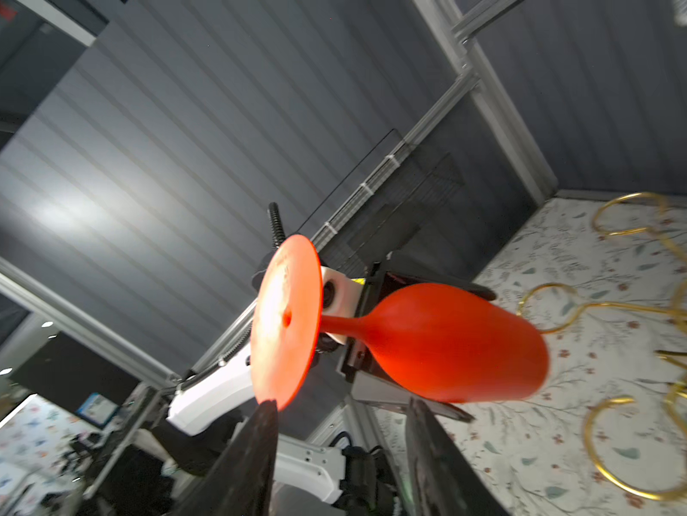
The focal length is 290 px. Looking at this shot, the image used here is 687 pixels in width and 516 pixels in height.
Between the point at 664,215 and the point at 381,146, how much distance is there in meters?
0.559

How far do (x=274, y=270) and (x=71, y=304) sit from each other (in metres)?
0.739

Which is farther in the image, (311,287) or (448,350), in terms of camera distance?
(448,350)

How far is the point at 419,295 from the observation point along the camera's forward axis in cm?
15.8

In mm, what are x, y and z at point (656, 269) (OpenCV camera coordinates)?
(528, 18, 491)

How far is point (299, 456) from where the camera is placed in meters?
0.490

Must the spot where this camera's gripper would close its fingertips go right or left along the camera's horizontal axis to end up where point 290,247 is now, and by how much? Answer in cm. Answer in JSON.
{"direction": "left", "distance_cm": 2.6}

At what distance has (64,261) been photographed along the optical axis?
0.612 m

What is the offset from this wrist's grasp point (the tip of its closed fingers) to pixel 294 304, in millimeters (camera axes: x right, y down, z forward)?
(-21, -29, 37)

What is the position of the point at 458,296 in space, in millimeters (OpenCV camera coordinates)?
(64, 20, 162)

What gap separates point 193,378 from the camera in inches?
17.58

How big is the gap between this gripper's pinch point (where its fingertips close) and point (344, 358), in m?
0.152

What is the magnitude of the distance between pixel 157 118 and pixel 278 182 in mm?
262

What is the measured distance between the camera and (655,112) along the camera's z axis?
0.487 m

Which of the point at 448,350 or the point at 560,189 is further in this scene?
the point at 560,189

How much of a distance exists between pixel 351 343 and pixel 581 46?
2.061 ft

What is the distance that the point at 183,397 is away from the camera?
430mm

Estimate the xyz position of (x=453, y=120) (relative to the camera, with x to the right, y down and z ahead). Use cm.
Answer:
(27.5, -32.4, 72.2)

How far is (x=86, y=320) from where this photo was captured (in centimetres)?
64.8

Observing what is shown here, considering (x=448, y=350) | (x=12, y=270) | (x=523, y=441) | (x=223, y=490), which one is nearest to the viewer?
(x=223, y=490)

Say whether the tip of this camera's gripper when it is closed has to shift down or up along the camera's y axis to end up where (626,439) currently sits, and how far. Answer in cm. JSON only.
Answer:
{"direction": "down", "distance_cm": 17.8}

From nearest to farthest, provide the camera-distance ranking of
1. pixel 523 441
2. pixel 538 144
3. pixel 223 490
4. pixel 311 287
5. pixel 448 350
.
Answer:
pixel 223 490, pixel 311 287, pixel 448 350, pixel 523 441, pixel 538 144

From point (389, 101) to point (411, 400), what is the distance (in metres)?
0.707

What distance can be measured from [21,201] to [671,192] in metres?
1.291

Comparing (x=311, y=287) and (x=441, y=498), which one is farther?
(x=311, y=287)

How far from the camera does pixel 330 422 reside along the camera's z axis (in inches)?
33.29

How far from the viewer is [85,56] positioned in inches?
21.04
